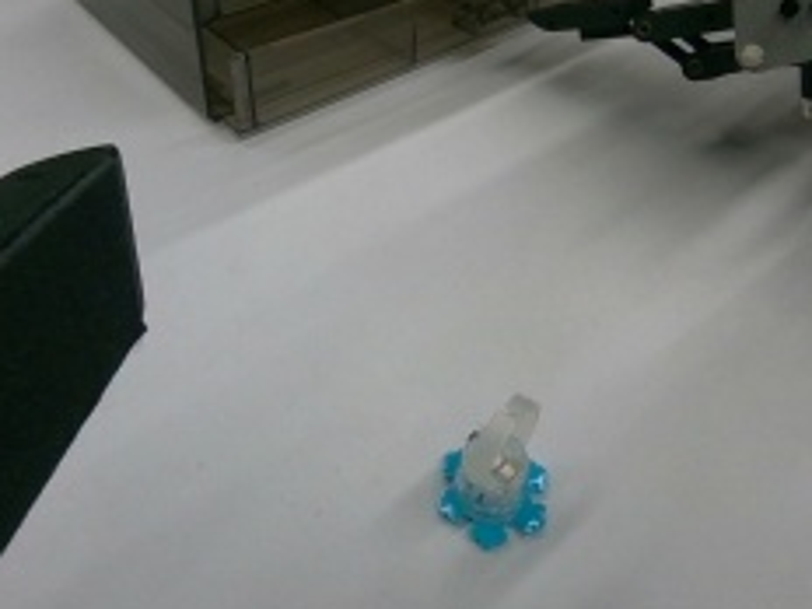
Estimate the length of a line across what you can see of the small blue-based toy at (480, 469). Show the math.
True size ≈ 2.4 cm
Edge pixels: (442, 467), (547, 475)
Size in the image = √((547 − 442)² + (475 − 467)²) = 105 px
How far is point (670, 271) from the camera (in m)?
0.231
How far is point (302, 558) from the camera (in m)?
0.158
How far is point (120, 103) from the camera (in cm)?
28.1
